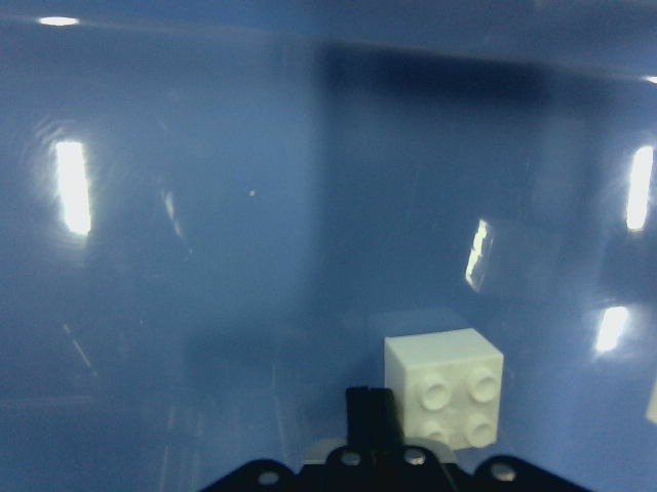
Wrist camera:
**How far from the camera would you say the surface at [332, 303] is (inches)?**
5.9 in

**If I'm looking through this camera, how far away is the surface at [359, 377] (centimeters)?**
16.0 cm

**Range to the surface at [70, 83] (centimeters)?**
11.9 cm

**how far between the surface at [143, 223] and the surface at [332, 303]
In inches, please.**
2.4 in

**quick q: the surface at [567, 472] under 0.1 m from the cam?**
no

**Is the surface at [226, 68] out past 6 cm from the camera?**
yes

